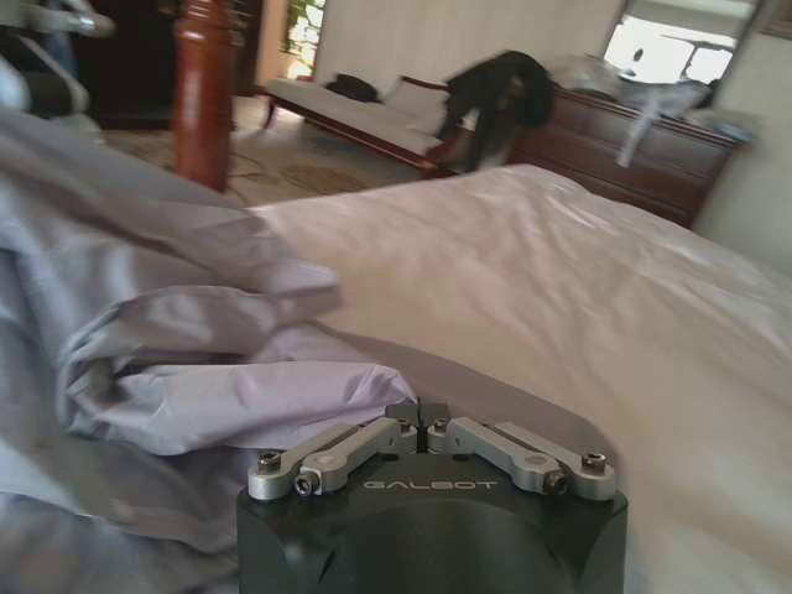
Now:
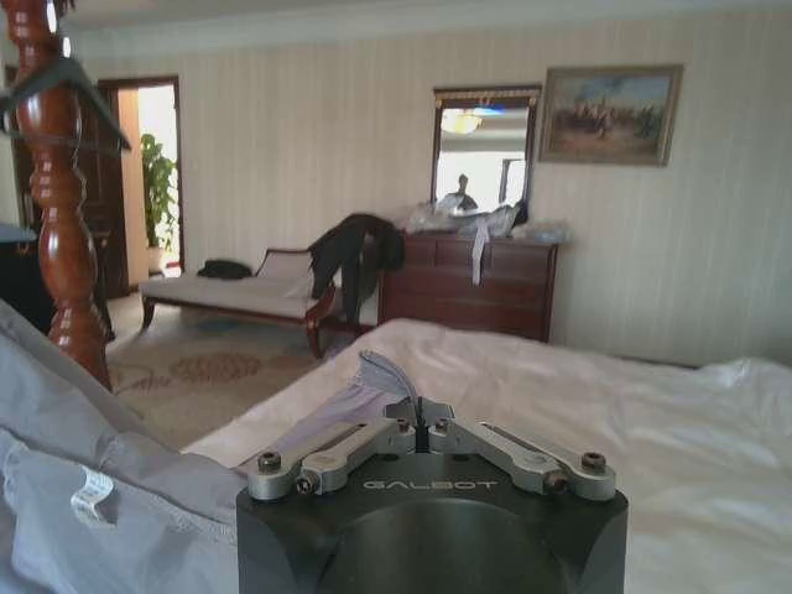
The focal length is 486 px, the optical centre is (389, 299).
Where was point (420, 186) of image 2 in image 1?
[593, 38]
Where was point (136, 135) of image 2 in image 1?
out of view
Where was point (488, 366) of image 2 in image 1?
[631, 233]
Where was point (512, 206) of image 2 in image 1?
[704, 82]
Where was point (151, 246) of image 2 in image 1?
[285, 50]
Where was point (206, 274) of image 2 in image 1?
[334, 88]
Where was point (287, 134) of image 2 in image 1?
out of view
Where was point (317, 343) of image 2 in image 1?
hidden
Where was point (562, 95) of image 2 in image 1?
out of view
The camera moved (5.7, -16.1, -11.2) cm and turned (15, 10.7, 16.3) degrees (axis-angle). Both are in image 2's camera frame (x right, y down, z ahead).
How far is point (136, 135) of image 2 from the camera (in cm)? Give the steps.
Same point in image 1: out of view, so can't triangulate
Estimated depth: about 500.4 cm
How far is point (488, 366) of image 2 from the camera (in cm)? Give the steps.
Same point in image 1: (631, 233)
Lens distortion: small
Without the rotation = (631, 233) rotated by (-15, -10.7, -16.3) degrees = (516, 312)
Disparity in y = 312 - 366 = -54 px
Pixels from centre = 312 - 299 = 13 px
Depth = (focal length * move down - pixels from centre * move ahead) / disparity = (486 * (-16.1) - 13 * (-11.2)) / (-54) = (-7824.6 - (-145.6)) / (-54) = -7679 / (-54) = 142.2 cm
